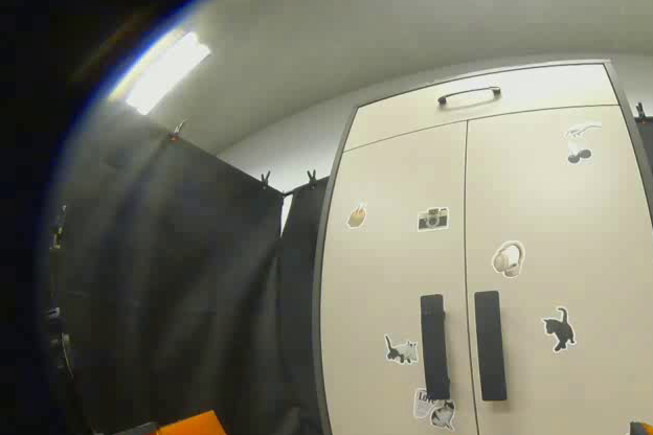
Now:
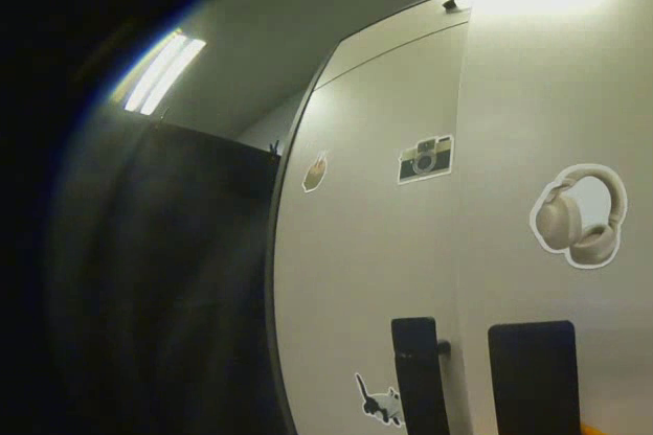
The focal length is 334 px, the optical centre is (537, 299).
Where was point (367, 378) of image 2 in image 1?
[395, 335]
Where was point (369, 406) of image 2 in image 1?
[392, 354]
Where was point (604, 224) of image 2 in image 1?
[516, 263]
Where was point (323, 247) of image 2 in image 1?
[368, 265]
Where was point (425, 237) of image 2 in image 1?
[434, 263]
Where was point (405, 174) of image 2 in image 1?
[421, 226]
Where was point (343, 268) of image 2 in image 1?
[383, 277]
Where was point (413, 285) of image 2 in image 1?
[427, 286]
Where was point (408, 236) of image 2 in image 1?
[425, 263]
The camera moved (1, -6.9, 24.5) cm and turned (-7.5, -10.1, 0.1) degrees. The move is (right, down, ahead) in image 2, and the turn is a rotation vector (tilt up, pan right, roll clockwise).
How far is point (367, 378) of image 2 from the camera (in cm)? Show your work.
Same point in image 1: (395, 335)
Lens distortion: too large to triangulate
Estimated depth: about 22.3 cm
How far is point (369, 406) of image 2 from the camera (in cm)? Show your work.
Same point in image 1: (392, 354)
Lens distortion: too large to triangulate
Estimated depth: about 22.4 cm
